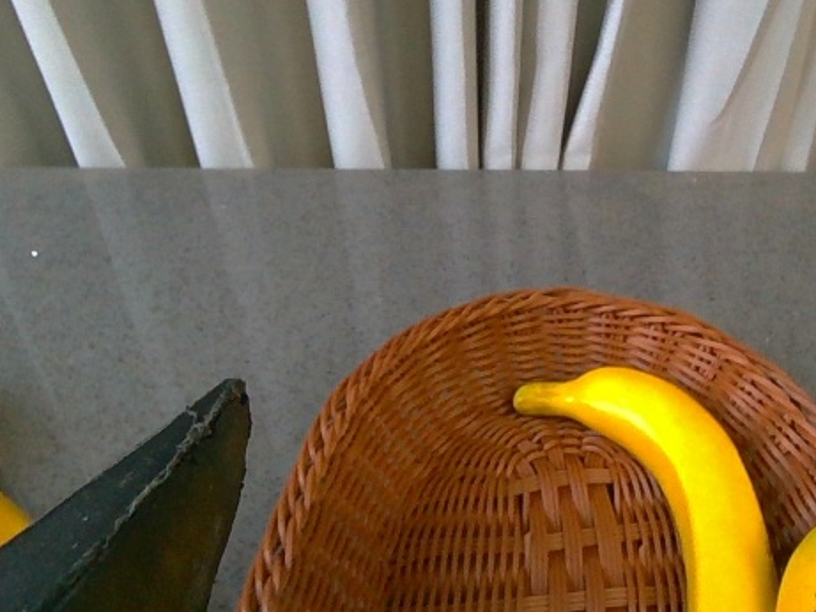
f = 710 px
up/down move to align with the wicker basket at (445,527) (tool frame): Down 8.5 inches.
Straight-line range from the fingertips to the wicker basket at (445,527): 10.4 inches.
